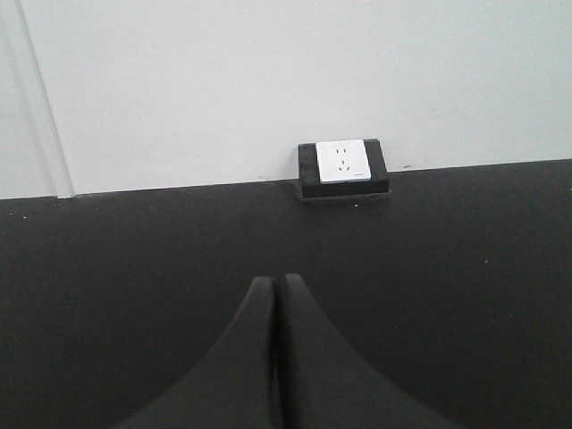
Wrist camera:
Prompt: Distance of pixel 273,69 from the lens?
Response: Depth: 743 mm.

Prompt: Guess how far the white wall located at 269,79 is from the lens.
Response: Around 751 mm.

Prompt: Which of pixel 272,213 and pixel 544,374 is at the greater distance from the camera?
Response: Pixel 272,213 is further.

Prompt: Distance of the white wall located at 269,79 relative to pixel 49,76?
Response: Straight line: 366 mm.

Prompt: Depth of pixel 49,76 from the viewer?
Response: 734 mm or so.

Prompt: How far is pixel 150,50 away from pixel 137,136?
Response: Around 152 mm.

Prompt: Can you measure pixel 272,213 to pixel 38,198?
Response: roughly 446 mm

